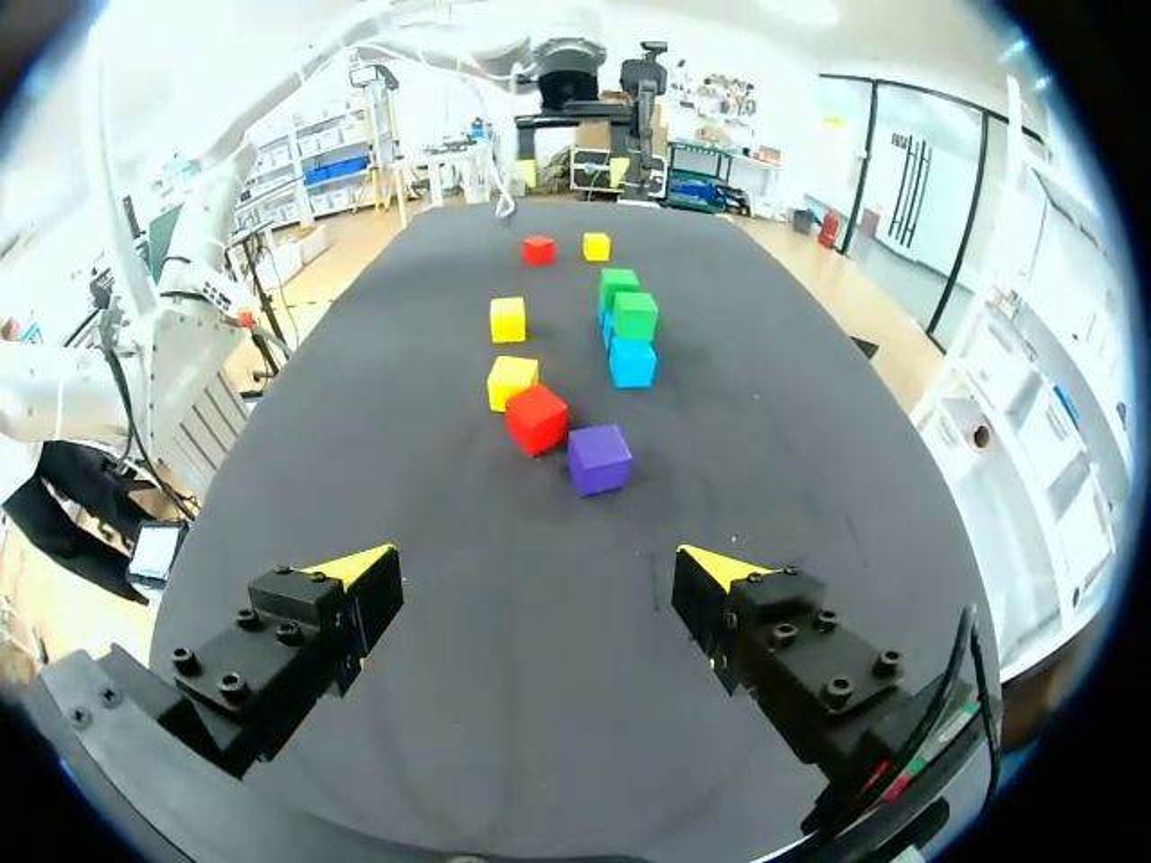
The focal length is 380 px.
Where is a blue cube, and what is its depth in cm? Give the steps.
Pixel: (633, 360)
Edges: (610, 362), (657, 362)
Size in the image = 657 − 610 = 47 px
Real size ≈ 3.7 cm
Depth = focal length × real size ÷ size in the image = 380 × 3.7 ÷ 47 = 29.9 cm
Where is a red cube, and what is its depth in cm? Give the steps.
Pixel: (536, 414)
Edges: (521, 392), (553, 444)
Size in the image = √((553 − 521)² + (444 − 392)²) = 61 px
Real size ≈ 4.0 cm
Depth = focal length × real size ÷ size in the image = 380 × 4.0 ÷ 61 = 24.9 cm
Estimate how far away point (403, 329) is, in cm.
36.2
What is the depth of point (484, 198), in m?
2.90
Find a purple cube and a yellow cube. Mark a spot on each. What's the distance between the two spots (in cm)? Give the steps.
Purple cube: at (597, 450), depth ≈ 21.9 cm
Yellow cube: at (513, 376), depth ≈ 26.4 cm
Offset in the image plane ≈ 7.2 cm
Depth offset = 26.4 − 21.9 = 4.5 cm
Straight-line distance = √(offset in the image plane² + depth offset²) = √(7.2² + 4.5²) = 8.5 cm
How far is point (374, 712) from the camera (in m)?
0.13
